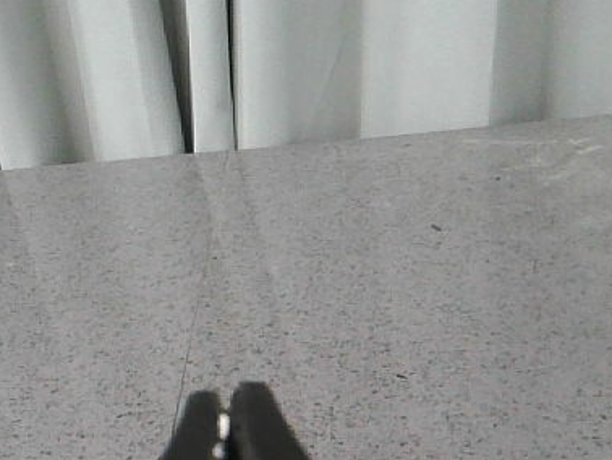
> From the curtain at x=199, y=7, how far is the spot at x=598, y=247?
~37.4 centimeters
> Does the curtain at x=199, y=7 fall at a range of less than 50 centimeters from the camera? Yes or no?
No
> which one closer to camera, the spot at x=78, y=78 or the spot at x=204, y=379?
The spot at x=204, y=379
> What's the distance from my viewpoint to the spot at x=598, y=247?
~55.4 centimeters
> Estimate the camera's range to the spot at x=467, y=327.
~48.4 centimeters
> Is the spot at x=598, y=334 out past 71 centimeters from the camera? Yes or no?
No
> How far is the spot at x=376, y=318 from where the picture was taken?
~49.9 centimeters
